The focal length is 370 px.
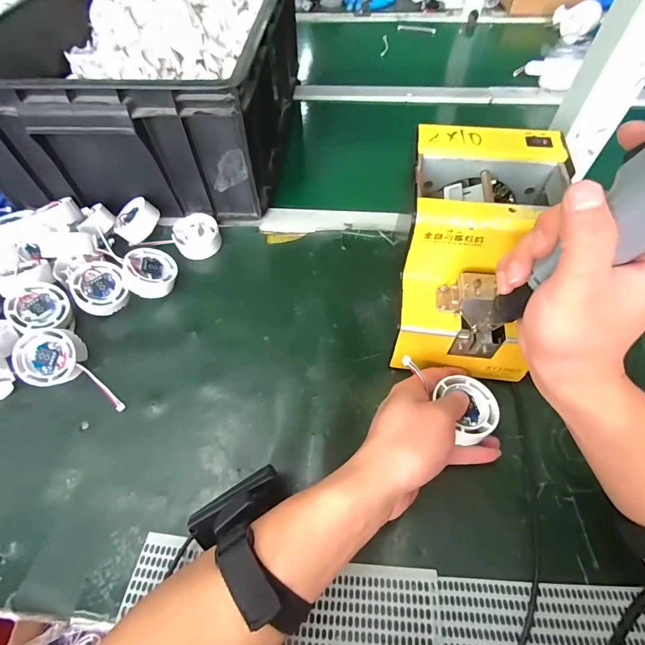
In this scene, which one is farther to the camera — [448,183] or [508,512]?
[448,183]

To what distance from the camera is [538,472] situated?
31.0 centimetres

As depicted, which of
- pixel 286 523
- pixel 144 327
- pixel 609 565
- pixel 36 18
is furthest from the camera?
pixel 36 18

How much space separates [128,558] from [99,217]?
1.193 feet

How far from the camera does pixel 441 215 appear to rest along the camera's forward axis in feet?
0.89

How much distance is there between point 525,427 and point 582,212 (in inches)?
8.78

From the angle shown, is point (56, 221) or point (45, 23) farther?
point (45, 23)

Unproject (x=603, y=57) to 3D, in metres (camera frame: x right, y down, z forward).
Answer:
(0.230, -0.217, 0.302)

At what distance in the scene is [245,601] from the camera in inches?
8.36

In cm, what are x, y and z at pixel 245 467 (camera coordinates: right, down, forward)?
(-6.6, 12.6, 32.0)

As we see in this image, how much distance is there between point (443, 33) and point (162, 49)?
2.095ft

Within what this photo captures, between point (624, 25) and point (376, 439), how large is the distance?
14.21 inches

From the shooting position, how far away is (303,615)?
23.2 centimetres

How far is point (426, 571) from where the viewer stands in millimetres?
272

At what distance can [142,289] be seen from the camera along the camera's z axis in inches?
15.67

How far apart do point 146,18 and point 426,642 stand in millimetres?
763

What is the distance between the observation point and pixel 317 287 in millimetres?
425

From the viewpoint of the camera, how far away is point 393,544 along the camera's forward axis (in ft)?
0.94

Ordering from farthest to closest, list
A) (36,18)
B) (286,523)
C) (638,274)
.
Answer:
(36,18) > (286,523) > (638,274)

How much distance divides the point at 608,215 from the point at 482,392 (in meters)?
0.18

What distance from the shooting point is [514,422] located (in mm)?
336

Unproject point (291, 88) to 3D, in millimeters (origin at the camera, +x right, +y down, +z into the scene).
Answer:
(-55, -418, 658)

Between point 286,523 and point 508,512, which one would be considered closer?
point 286,523
